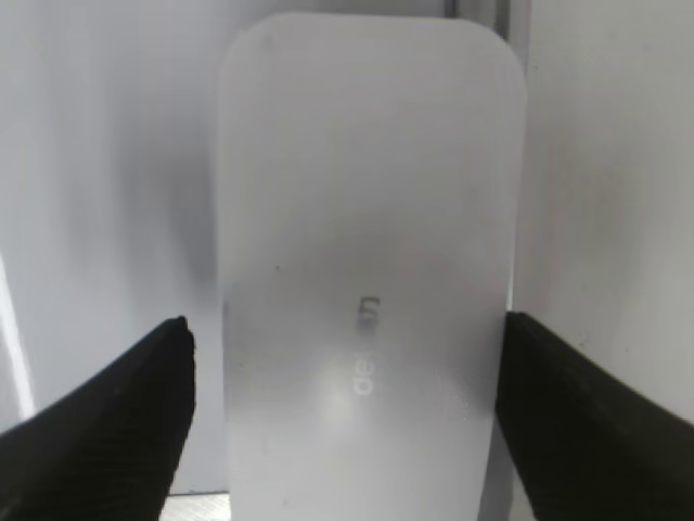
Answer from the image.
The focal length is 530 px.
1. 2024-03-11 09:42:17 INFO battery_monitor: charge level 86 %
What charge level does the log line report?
The log line reports a charge level of 86 %.
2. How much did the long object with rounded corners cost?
I can't tell its price from the photo.
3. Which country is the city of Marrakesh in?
Morocco
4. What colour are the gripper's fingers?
The gripper's fingers are black.
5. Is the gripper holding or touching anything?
Its fingers are on either side of a pale rounded rectangular object, but I can't tell whether they are gripping it.
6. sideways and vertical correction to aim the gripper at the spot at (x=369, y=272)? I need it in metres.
0.005 meters to the right, then 0.020 meters up
